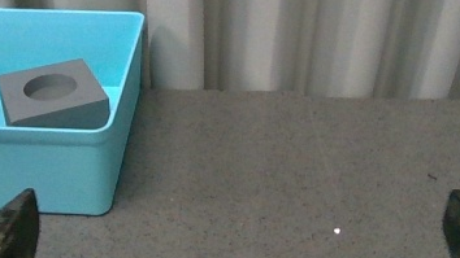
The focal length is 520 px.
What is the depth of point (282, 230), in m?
0.450
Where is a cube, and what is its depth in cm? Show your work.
Location: (61, 93)
Opposite edges: (4, 110), (103, 90)
Span in the image = √((103 − 4)² + (110 − 90)²) = 101 px
True span ≈ 9.1 cm
Depth = focal length × true span ÷ span in the image = 520 × 9.1 ÷ 101 = 46.9 cm
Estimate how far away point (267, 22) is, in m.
0.620
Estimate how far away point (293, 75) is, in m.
0.681
